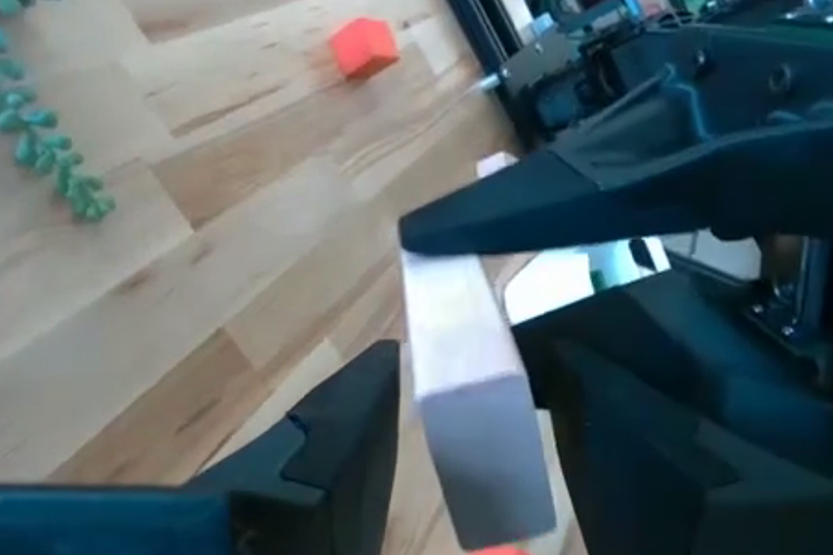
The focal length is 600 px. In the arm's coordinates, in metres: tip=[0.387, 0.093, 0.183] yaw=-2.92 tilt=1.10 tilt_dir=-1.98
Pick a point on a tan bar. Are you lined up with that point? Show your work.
Tan bar: at (470, 399)
Where the gripper would land, going straight down: (71, 468)
Gap right in the picture ≈ -0.021 m (as if seen from straight overhead; perspective puts the point's pixel right of the landing spot)
Gap up in the picture ≈ -0.012 m (as if seen from straight overhead; perspective puts the point's pixel above the landing spot)
Picture right, in the arm's axes = (cos(yaw), sin(yaw)) = (cos(-2.92), sin(-2.92)) = (-0.976, -0.220)
Picture up, in the arm's axes = (-sin(yaw), cos(yaw)) = (0.220, -0.976)
Move = gap right × picture right + gap up × picture up = -0.021 × (-0.976, -0.220) + (-0.012) × (0.220, -0.976) = (0.018, 0.016) m
Goal = tip + move = (0.387, 0.093) + (0.018, 0.016) = (0.405, 0.109) m
Distance to move = √(0.018² + 0.016²) = 0.024 m
Lined up (within 0.02 m)? 0.024 ≥ 0.02, so no
